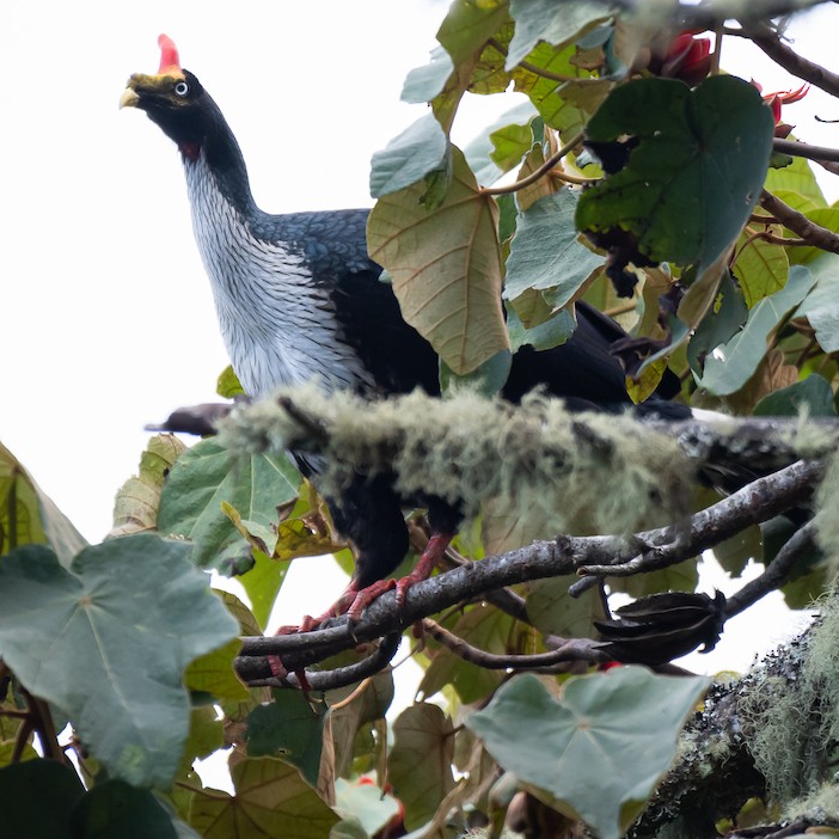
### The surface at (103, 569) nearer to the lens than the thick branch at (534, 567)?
yes

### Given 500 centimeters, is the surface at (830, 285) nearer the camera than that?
yes

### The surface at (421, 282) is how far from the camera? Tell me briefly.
217 centimeters, roughly.

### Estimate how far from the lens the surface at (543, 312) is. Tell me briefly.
I'd say 239 centimeters.

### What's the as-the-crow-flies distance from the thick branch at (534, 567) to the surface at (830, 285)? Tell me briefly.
Close to 67 centimeters.

